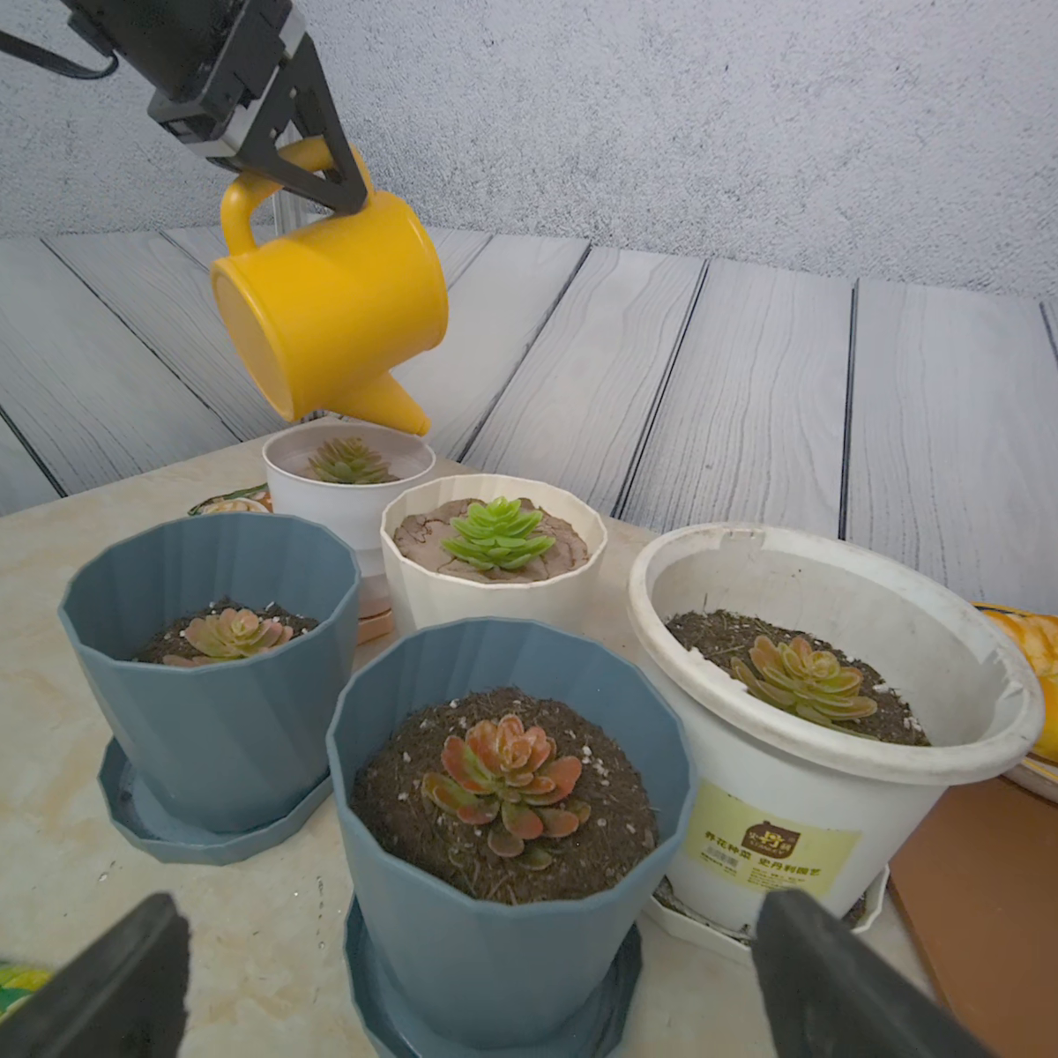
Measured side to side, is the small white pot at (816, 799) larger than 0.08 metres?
Yes.

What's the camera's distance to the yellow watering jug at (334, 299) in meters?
0.342

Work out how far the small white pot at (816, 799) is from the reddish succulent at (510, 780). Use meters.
0.116

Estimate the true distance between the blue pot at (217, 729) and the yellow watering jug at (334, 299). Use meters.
0.227

